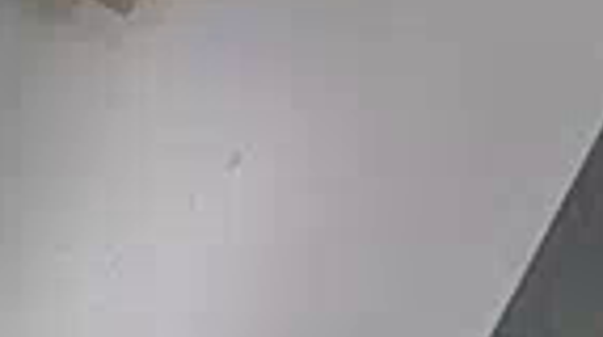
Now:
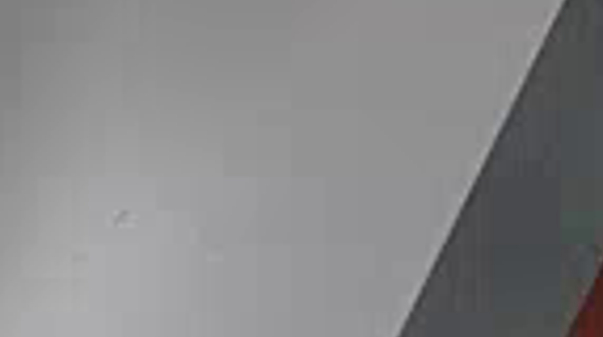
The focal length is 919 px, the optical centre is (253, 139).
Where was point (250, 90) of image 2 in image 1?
[373, 38]
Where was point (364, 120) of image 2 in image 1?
[490, 68]
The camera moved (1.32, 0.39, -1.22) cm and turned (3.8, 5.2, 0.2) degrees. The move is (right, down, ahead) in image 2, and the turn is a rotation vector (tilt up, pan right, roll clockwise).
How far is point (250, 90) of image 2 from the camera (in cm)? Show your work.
In image 1: (373, 38)
Lens distortion: small
With the camera's turn undone = (373, 38) rotated by (-3.8, -5.2, -0.2) degrees = (288, 100)
Parallax in x = 288 - 250 = 38 px
Pixels from centre = 288 - 253 = 35 px
Depth = (focal length * move right - pixels from centre * move ahead) / parallax = (919 * 1.32 - 35 * (-1.22)) / 38 = (1213.08 - (-42.7)) / 38 = 1255.78 / 38 = 33.0 cm
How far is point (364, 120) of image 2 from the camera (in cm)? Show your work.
In image 1: (490, 68)
Lens distortion: small
With the camera's turn undone = (490, 68) rotated by (-3.8, -5.2, -0.2) degrees = (402, 129)
Parallax in x = 402 - 364 = 38 px
Pixels from centre = 402 - 253 = 149 px
Depth = (focal length * move right - pixels from centre * move ahead) / parallax = (919 * 1.32 - 149 * (-1.22)) / 38 = (1213.08 - (-181.78)) / 38 = 1394.86 / 38 = 36.7 cm
